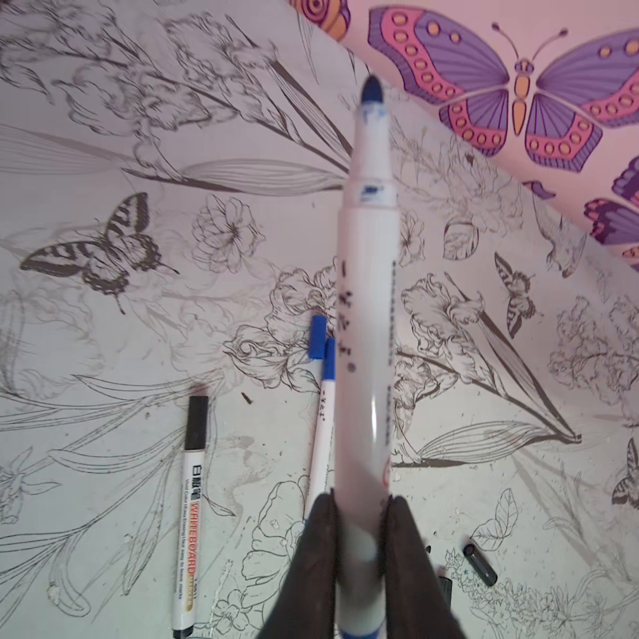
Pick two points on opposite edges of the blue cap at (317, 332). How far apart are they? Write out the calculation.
Real size ~ 3.5 cm
Opposite edges: (316, 359), (319, 315)
Size in pixels = sqrt((319 - 316)**2 + (359 - 315)**2) = 44 px
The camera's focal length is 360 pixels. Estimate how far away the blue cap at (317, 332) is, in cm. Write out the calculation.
Distance = focal length * real size / size in pixels = 360 * 3.5 / 44 = 28.6 cm
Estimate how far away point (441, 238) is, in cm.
40.1
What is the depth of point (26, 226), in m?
0.24
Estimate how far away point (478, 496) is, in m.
0.35
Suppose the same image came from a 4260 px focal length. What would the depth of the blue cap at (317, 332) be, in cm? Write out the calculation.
Distance = focal length * real size / size in pixels = 4260 * 3.5 / 44 = 338.9 cm
